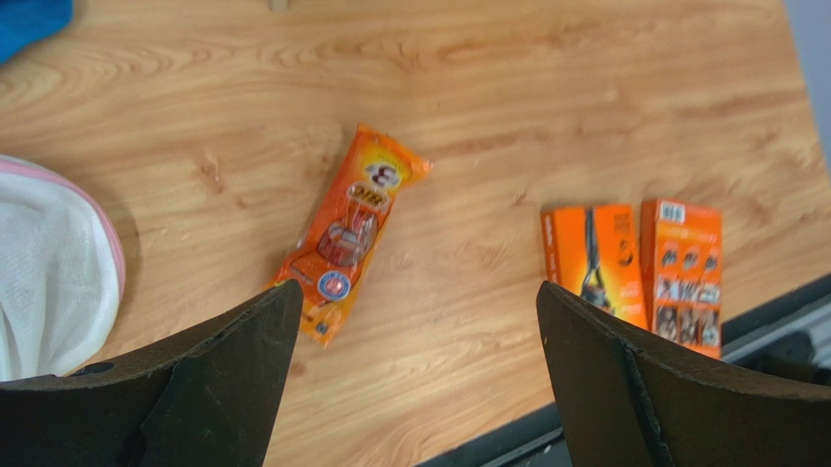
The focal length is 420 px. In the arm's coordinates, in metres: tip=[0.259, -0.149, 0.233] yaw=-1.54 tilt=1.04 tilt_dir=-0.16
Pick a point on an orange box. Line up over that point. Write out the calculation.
Orange box: at (593, 266)
Going straight down, the gripper lands at: (341, 292)
Error right in the image ≈ 0.249 m
Error up in the image ≈ 0.028 m
Image right, in the arm's axes = (cos(yaw), sin(yaw)) = (cos(-1.54), sin(-1.54)) = (0.031, -1.000)
Image up, in the arm's axes = (-sin(yaw), cos(yaw)) = (1.000, 0.031)
Move = error right × image right + error up × image up = 0.249 × (0.031, -1.000) + 0.028 × (1.000, 0.031) = (0.036, -0.248) m
Goal = tip + move = (0.259, -0.149) + (0.036, -0.248) = (0.295, -0.397) m
Distance to move = √(0.036² + (-0.248)²) = 0.251 m
Lined up before moving (within 0.02 m)? 0.251 ≥ 0.02, so no
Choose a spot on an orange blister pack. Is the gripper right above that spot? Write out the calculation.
Orange blister pack: at (327, 264)
Going straight down, the gripper lands at: (341, 292)
Error right in the image ≈ -0.012 m
Error up in the image ≈ 0.021 m
Image right, in the arm's axes = (cos(yaw), sin(yaw)) = (cos(-1.54), sin(-1.54)) = (0.031, -1.000)
Image up, in the arm's axes = (-sin(yaw), cos(yaw)) = (1.000, 0.031)
Move = error right × image right + error up × image up = -0.012 × (0.031, -1.000) + 0.021 × (1.000, 0.031) = (0.021, 0.013) m
Goal = tip + move = (0.259, -0.149) + (0.021, 0.013) = (0.280, -0.136) m
Distance to move = √(0.021² + 0.013²) = 0.025 m
Lined up (within 0.02 m)? 0.025 ≥ 0.02, so no
